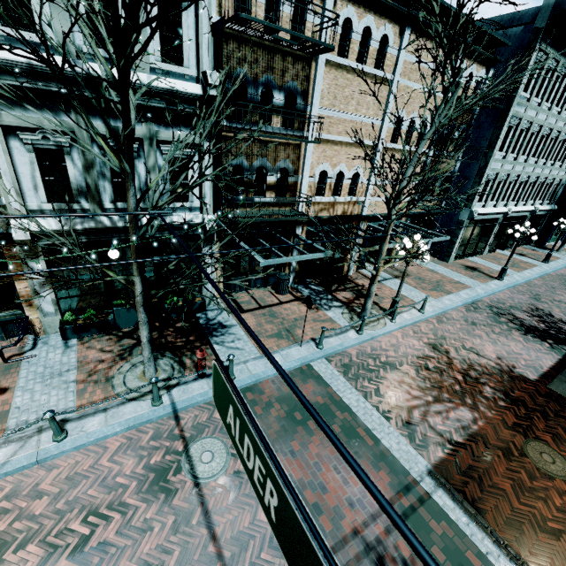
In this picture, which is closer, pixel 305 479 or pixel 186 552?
pixel 186 552

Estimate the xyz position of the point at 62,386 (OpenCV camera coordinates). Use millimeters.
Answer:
(-5781, 2722, 7414)

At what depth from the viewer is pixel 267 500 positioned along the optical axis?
1.57m

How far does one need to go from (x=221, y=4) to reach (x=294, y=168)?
5.20m

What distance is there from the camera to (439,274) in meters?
17.6

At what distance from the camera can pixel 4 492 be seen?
5379 millimetres

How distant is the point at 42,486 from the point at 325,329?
25.3 ft

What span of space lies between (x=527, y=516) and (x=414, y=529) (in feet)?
8.69

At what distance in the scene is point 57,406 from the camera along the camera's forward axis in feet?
22.7

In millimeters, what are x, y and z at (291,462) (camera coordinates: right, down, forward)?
(192, 4089, 6461)

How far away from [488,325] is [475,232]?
9947 millimetres

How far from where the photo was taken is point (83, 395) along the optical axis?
7.29m

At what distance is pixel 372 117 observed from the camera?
12242 mm

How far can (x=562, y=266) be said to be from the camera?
21.8m

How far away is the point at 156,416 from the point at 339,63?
1298 cm

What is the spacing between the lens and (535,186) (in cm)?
2156

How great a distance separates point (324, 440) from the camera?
7008 mm

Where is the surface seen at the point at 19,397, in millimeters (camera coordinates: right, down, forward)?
(-6519, 2838, 7012)

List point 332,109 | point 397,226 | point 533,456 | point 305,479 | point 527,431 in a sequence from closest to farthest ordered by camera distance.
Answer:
point 305,479 < point 533,456 < point 527,431 < point 332,109 < point 397,226

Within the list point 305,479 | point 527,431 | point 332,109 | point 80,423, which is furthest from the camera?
point 332,109

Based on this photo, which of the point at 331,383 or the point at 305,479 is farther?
the point at 331,383

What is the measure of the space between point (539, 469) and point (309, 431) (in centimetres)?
569

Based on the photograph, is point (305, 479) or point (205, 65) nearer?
point (305, 479)
